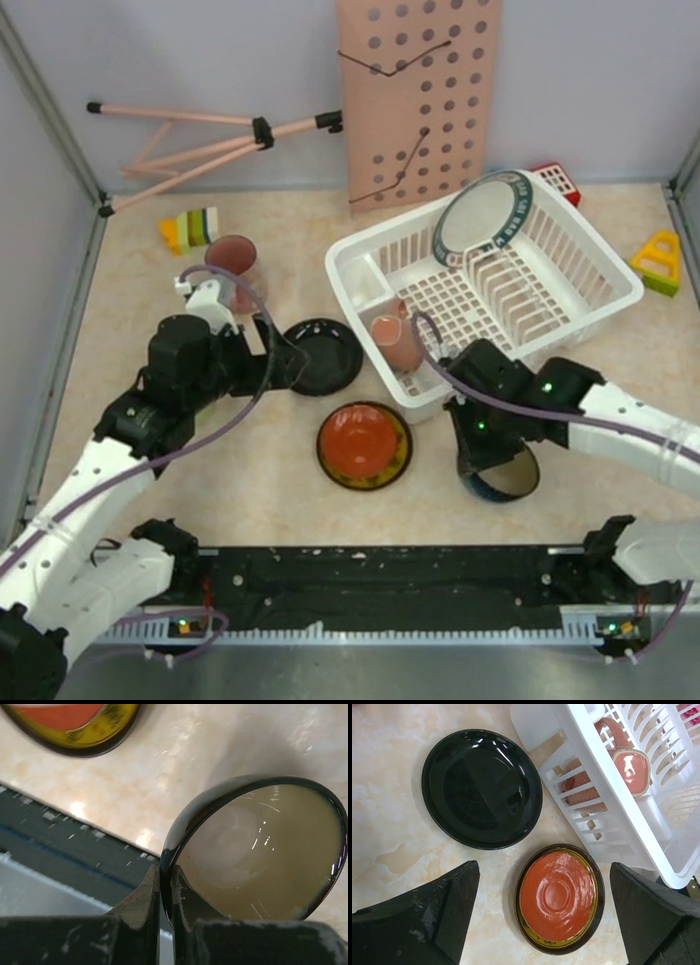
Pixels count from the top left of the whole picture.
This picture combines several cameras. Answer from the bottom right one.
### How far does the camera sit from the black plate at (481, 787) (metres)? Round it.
0.30 metres

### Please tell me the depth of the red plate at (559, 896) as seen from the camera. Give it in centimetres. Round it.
33 centimetres

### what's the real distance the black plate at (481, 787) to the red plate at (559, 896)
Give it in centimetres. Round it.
18 centimetres

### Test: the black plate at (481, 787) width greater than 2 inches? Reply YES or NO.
YES

